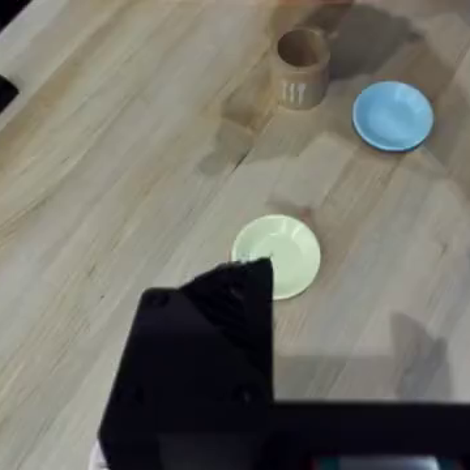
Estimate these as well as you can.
the container at (303, 68) broader than 5 inches -> No.
